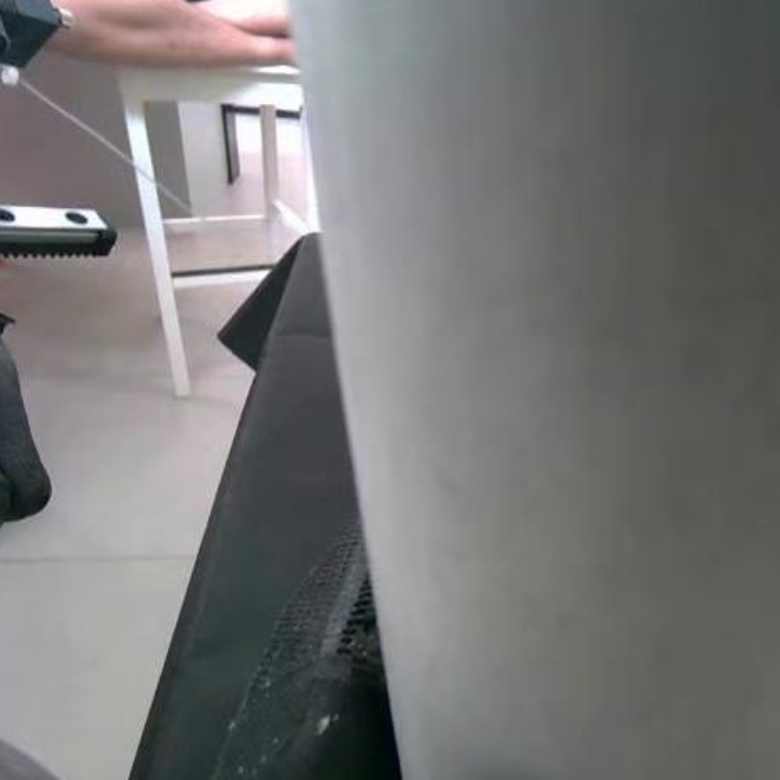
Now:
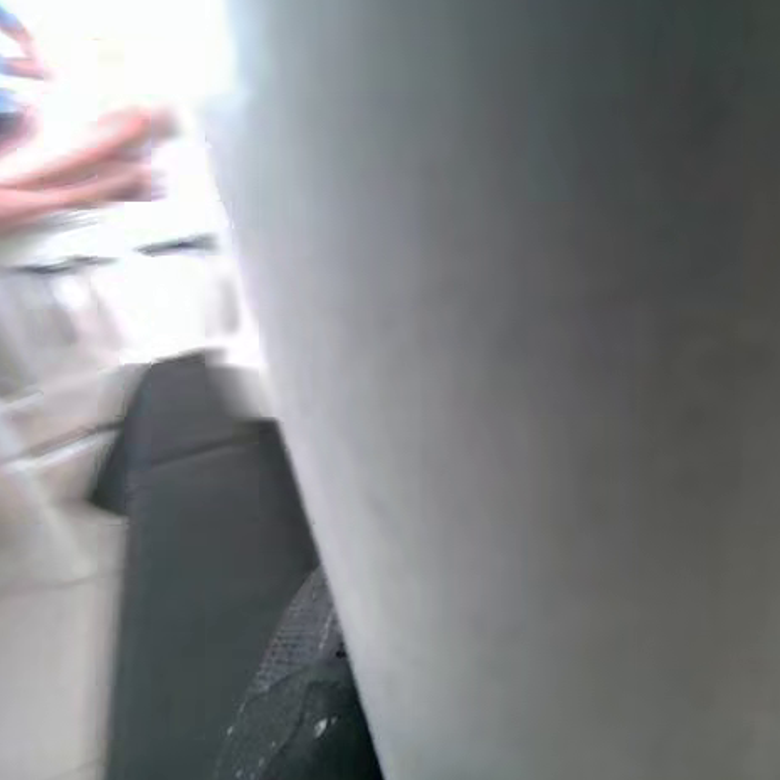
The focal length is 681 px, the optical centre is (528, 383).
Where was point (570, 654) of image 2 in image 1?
out of view
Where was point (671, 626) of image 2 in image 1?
out of view
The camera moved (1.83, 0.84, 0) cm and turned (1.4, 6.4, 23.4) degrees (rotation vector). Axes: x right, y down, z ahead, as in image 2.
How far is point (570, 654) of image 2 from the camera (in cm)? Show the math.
In image 1: out of view, so can't triangulate
Depth by eye ~ 5.4 cm
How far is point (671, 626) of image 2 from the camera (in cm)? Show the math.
In image 1: out of view, so can't triangulate
Depth by eye ~ 5.2 cm
